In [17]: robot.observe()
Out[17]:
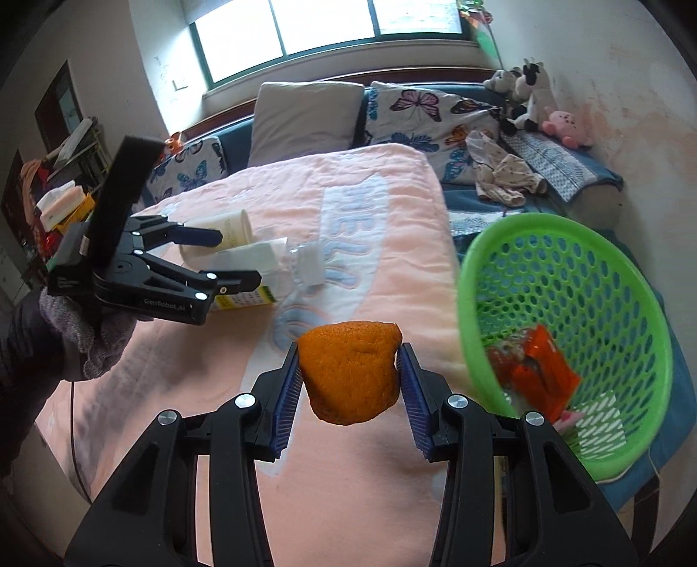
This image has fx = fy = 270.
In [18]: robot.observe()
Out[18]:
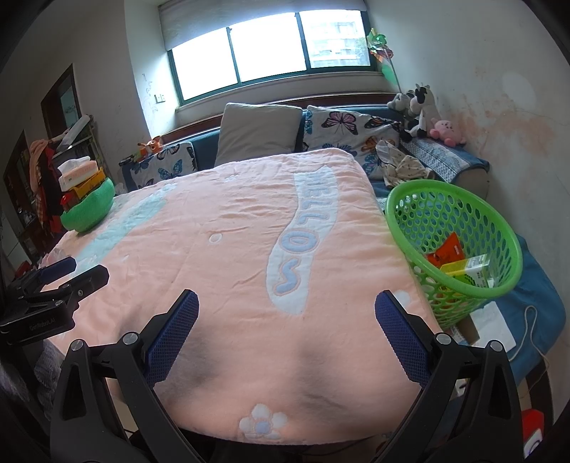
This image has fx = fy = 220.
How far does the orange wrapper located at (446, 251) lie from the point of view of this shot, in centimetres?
34.5 centimeters

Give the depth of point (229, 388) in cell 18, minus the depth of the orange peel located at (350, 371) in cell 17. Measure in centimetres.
5.7 centimeters

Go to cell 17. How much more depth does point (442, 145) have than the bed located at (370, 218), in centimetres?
60.4 centimeters

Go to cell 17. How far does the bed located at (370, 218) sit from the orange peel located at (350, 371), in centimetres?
24.4 centimeters

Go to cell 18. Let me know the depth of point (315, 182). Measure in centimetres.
47.3 centimeters

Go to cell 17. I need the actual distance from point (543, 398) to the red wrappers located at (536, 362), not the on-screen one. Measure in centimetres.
5.1 centimeters

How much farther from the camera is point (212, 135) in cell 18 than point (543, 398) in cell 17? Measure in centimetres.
106.5 centimeters

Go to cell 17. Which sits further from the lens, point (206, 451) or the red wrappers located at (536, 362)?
the red wrappers located at (536, 362)

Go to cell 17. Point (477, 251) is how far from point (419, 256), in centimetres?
6.2 centimeters

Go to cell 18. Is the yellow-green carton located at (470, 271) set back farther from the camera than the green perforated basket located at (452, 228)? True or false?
false

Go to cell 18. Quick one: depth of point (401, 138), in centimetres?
113.5 centimeters

